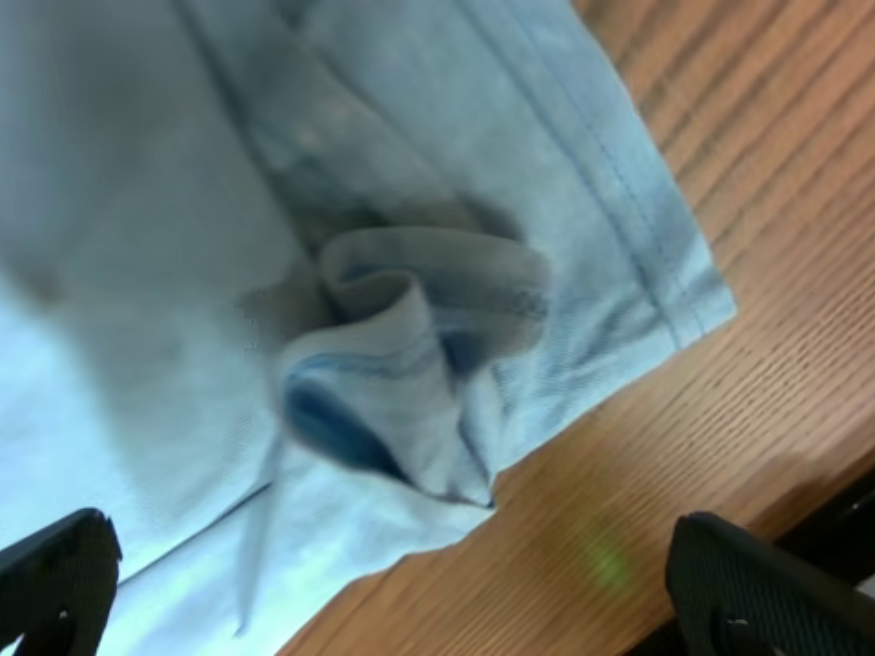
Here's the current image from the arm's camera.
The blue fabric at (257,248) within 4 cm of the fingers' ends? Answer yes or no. no
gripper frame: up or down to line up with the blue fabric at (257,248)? up
